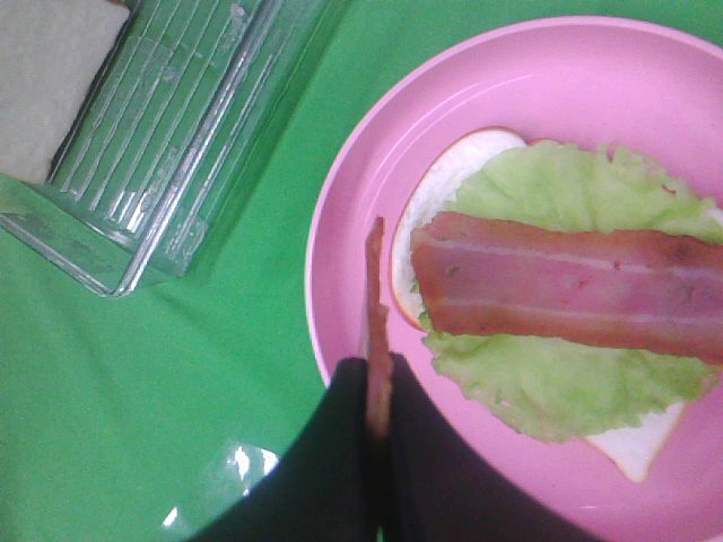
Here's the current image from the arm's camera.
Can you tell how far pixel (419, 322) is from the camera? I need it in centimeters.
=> Maybe 23.3 cm.
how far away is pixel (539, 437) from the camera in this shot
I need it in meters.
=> Close to 0.222 m.
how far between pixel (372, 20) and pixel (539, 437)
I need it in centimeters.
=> About 20.4 cm, straight-line.
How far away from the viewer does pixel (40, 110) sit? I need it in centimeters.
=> Pixel (40, 110) sits about 29.5 cm away.
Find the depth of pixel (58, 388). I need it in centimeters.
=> 31.2 cm from the camera.
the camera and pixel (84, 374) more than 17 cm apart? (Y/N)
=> Y
